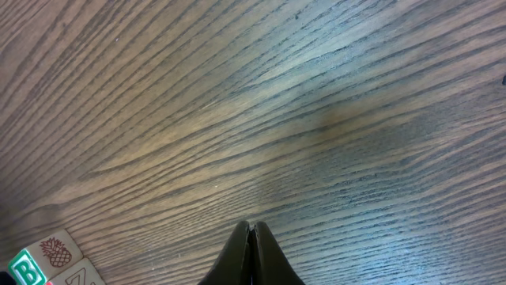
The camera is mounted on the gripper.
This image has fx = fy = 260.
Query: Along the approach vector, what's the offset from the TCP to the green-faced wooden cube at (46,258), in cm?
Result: 6.2 centimetres forward.
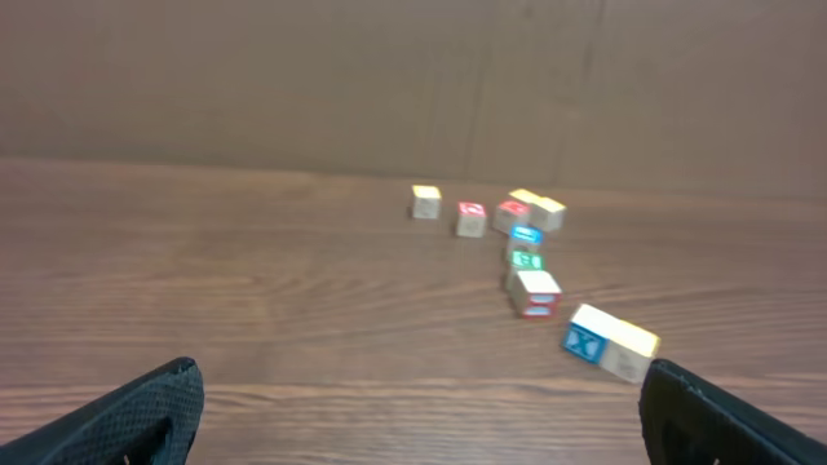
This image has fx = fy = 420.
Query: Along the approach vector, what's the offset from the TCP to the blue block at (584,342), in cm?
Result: 19.0 centimetres forward.
